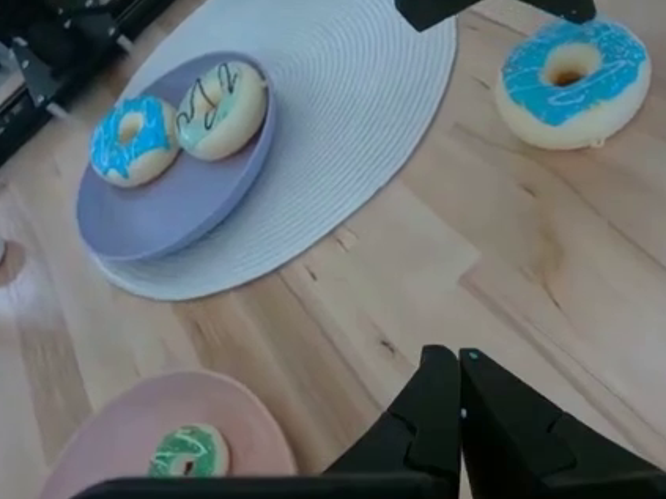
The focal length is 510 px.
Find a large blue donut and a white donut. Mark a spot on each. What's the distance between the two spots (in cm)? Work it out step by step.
Large blue donut: at (555, 103), depth ~ 27.0 cm
White donut: at (222, 107), depth ~ 37.7 cm
Gap in the image plane ~ 21.7 cm
Depth gap = 37.7 - 27.0 = 10.7 cm
Total distance = sqrt(gap in the image plane**2 + depth gap**2) = sqrt(21.7**2 + 10.7**2) = 24.2 cm
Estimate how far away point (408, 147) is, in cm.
33.6
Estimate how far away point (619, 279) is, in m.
0.249
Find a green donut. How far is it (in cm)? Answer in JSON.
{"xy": [191, 454], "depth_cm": 27.8}
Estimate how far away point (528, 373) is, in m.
0.247
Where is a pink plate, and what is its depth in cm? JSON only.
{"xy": [180, 399], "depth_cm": 30.8}
